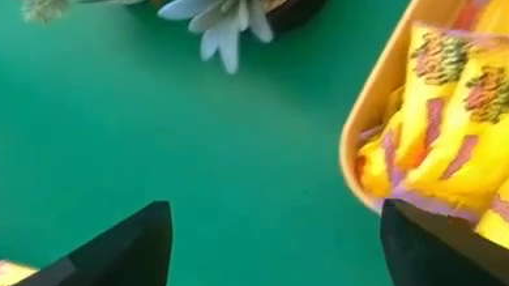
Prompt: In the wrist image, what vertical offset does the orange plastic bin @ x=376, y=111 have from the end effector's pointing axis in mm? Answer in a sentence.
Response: Moving 3 millimeters up aligns it.

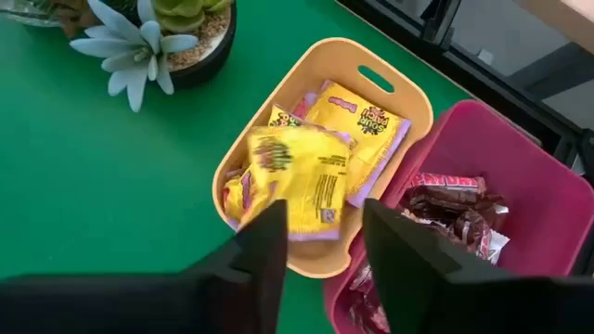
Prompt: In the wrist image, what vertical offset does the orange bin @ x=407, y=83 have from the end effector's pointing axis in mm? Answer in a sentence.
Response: Moving 35 millimeters up aligns it.

